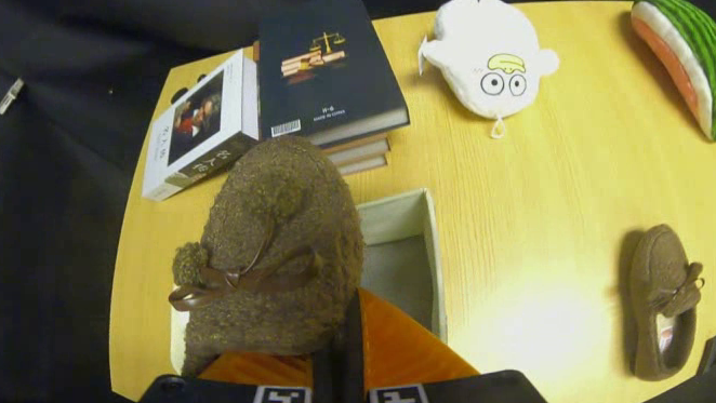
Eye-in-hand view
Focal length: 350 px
Depth-wise, of the spot at pixel (548, 84) and the spot at pixel (646, 173), the nearer is the spot at pixel (646, 173).
From where the picture was taken, the storage box near (406, 255) is about 40.4 centimetres away.
For the worktop near (558, 179) versus the spot at pixel (117, 308), the deeper object is the spot at pixel (117, 308).
When the spot at pixel (480, 318) and the spot at pixel (217, 157) are compared by camera distance, the farther is the spot at pixel (217, 157).
